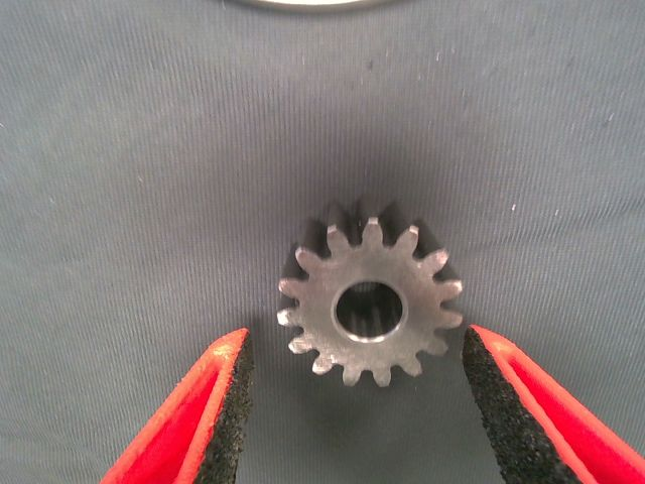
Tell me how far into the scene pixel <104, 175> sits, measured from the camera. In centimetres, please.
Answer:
Looks like 10 cm.
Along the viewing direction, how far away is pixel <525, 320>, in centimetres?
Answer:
Roughly 11 cm from the viewpoint.
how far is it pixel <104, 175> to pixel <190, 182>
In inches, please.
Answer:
It's about 1 in.
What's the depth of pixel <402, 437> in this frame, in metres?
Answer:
It's 0.13 m away.
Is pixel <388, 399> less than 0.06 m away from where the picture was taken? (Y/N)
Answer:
N
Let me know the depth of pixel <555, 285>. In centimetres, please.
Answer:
The depth is 11 cm.
